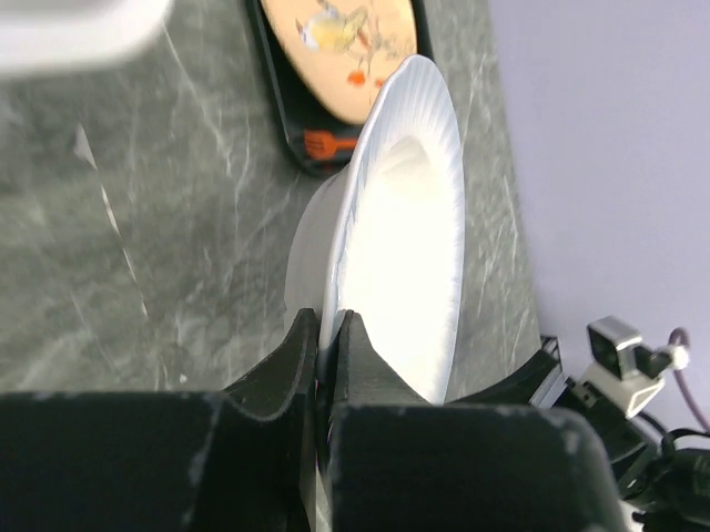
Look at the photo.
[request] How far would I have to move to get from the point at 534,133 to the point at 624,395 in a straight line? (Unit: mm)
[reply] 485 mm
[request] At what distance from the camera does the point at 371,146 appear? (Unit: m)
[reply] 0.154 m
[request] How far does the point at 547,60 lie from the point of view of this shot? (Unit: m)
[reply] 0.653 m
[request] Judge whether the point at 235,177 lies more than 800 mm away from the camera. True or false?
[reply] false
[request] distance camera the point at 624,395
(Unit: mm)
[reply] 346 mm
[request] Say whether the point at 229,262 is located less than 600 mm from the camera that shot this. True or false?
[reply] true
